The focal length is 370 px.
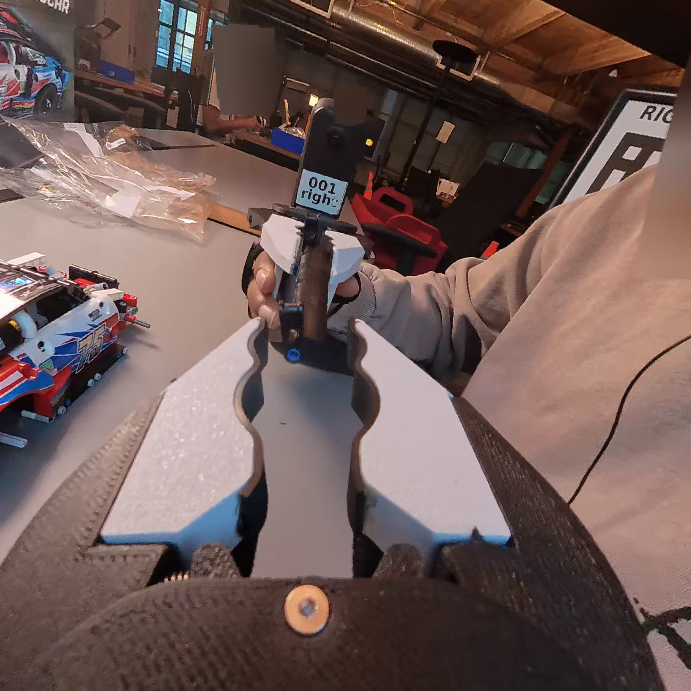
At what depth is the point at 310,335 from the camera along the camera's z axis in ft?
0.45

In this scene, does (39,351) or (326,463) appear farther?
(326,463)

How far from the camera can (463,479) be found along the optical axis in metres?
0.07

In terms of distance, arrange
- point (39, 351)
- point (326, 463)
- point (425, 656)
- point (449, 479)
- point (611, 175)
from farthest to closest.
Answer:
point (611, 175), point (326, 463), point (39, 351), point (449, 479), point (425, 656)

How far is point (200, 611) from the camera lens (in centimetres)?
4.7

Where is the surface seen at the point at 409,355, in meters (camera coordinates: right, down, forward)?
(0.072, 0.014, 0.454)

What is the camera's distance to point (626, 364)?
0.796ft

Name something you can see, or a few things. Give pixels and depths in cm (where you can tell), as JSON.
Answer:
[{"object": "clear bags", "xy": [98, 174]}, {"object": "grey table", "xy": [179, 260], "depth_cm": 49.3}]

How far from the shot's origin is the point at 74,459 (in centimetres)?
20.0

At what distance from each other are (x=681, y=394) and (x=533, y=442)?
3.24 inches

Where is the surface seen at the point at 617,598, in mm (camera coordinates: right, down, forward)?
(40, 38, 59)

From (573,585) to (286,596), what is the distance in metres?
0.04

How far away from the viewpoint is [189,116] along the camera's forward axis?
107.87 inches

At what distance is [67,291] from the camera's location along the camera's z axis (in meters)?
0.23

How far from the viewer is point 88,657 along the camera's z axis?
0.134ft

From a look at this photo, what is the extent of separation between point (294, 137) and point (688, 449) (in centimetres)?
289.9

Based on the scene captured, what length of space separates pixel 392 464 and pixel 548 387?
24.2 cm
